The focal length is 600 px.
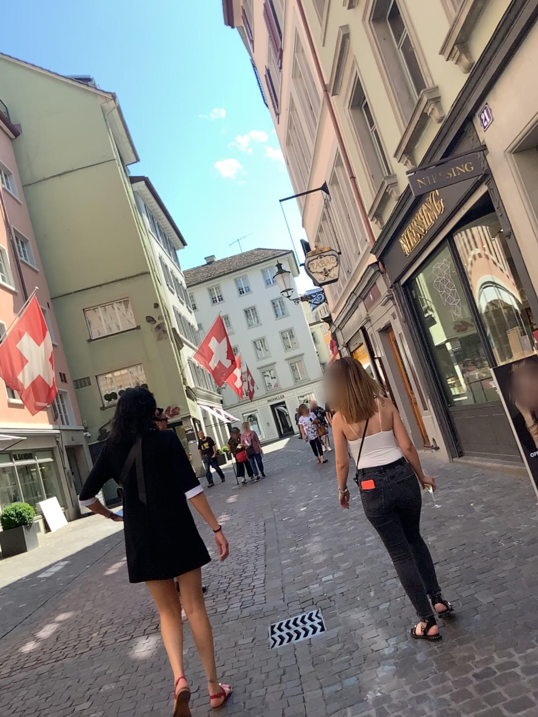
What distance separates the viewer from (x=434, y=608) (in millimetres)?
3168

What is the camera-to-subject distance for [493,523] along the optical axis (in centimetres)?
475

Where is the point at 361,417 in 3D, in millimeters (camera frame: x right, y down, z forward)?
(510, 339, 3336)

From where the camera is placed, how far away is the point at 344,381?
133 inches

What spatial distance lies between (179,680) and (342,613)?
1.28 m

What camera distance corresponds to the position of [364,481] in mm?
3207

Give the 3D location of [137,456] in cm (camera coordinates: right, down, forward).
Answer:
(-69, 52, 312)

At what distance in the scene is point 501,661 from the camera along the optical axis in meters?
2.68

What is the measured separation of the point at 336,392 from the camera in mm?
3393

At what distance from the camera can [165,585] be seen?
10.1ft

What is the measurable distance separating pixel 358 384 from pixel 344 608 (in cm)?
164

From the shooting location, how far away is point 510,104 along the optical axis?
454cm

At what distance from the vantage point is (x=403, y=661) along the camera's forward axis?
298cm

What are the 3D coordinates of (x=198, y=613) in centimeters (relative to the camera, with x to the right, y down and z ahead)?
(-37, 135, 315)

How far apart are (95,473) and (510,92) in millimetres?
4051
